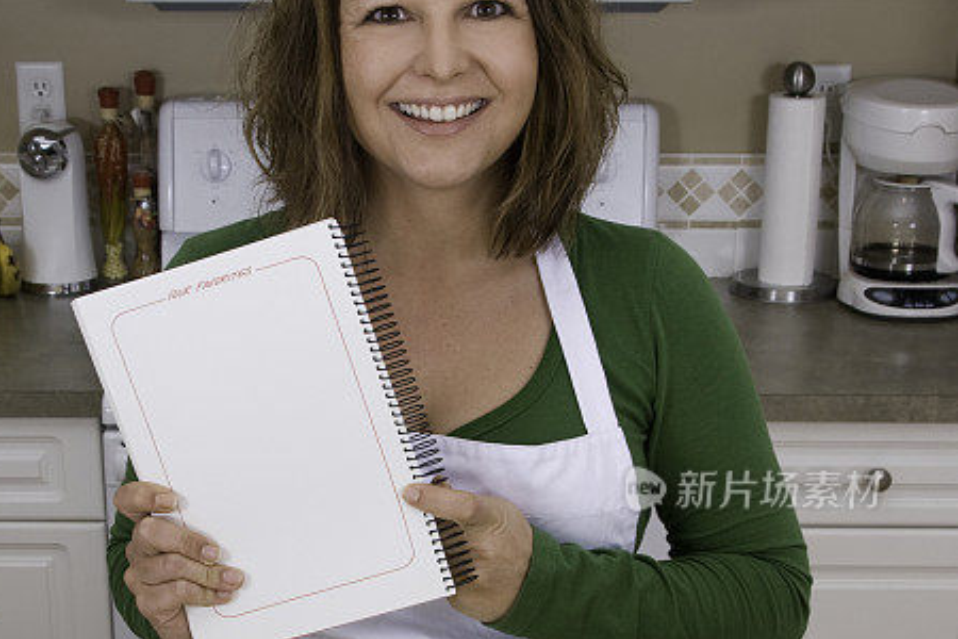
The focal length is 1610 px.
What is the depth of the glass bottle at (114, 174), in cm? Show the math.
Opposite edges: (111, 87), (111, 283)
True size: about 31.3 cm
Apparent size = 283 - 87 = 196 px
Depth = focal length * true size / apparent size = 1610 * 31.3 / 196 = 257.1 cm
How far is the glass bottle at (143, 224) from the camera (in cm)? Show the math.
Opposite edges: (145, 171), (144, 276)
True size: about 16.6 cm
Apparent size = sqrt((145 - 144)^2 + (276 - 171)^2) = 105 px
Depth = focal length * true size / apparent size = 1610 * 16.6 / 105 = 254.5 cm
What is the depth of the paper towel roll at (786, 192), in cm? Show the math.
Opposite edges: (798, 97), (785, 290)
True size: about 30.2 cm
Apparent size = sqrt((798 - 785)^2 + (290 - 97)^2) = 193 px
Depth = focal length * true size / apparent size = 1610 * 30.2 / 193 = 251.9 cm
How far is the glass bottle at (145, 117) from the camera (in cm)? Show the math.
Opposite edges: (145, 69), (141, 173)
True size: about 16.8 cm
Apparent size = sqrt((145 - 141)^2 + (173 - 69)^2) = 104 px
Depth = focal length * true size / apparent size = 1610 * 16.8 / 104 = 260.1 cm
